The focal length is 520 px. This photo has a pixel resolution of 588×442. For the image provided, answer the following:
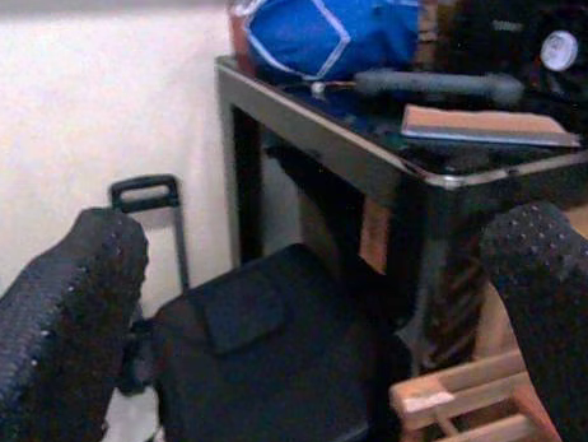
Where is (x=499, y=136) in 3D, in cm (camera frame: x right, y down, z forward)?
(19.4, -8.0, 48.5)

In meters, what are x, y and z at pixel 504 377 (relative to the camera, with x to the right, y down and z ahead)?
(0.208, 0.154, 0.524)

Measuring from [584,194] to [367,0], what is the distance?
0.40m

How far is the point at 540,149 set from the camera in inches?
18.87

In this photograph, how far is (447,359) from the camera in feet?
1.79

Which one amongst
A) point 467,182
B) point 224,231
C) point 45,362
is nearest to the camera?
point 45,362

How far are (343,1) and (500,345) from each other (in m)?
0.49

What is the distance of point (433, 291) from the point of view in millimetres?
493

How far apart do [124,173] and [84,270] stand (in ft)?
3.30

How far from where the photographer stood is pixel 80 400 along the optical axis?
0.07 meters

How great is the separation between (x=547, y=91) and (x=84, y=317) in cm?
68.0

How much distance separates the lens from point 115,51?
93.0cm

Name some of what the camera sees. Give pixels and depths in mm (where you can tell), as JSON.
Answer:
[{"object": "trolley handle", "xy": [147, 200], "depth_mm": 1001}, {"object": "dark glass-topped table", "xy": [388, 162]}, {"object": "blue bag", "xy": [325, 8], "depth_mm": 714}, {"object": "black soft case", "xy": [261, 386]}]

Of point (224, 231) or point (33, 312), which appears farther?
point (224, 231)

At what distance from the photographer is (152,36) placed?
0.94 meters

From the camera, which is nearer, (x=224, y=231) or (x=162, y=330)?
(x=162, y=330)

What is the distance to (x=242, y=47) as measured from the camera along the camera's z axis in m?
0.95

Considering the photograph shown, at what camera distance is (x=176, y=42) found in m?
0.96
